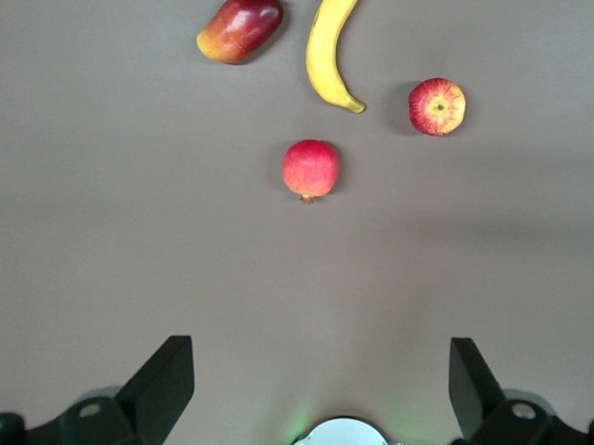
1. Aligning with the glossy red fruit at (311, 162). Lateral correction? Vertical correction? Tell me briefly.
Roughly 3.8 centimetres to the left and 6.9 centimetres up.
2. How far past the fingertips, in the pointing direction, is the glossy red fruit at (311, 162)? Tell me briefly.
41.2 centimetres or so.
